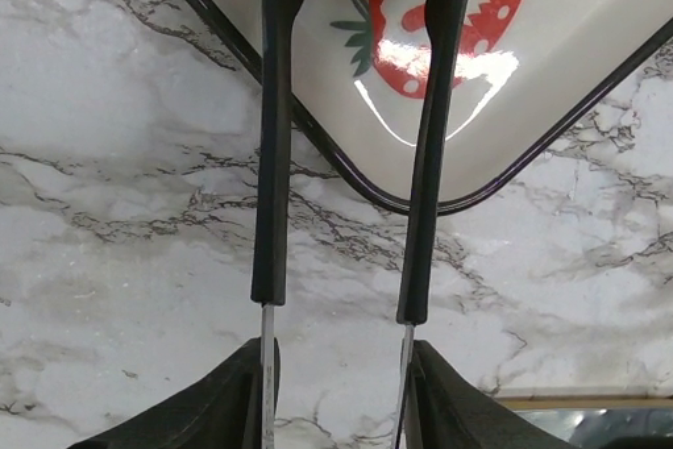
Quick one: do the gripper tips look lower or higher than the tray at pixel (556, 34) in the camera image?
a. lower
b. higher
a
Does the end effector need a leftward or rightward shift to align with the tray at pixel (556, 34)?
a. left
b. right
b
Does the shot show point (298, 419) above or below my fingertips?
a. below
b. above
a
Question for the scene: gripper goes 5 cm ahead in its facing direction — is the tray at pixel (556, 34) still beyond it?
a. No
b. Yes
b
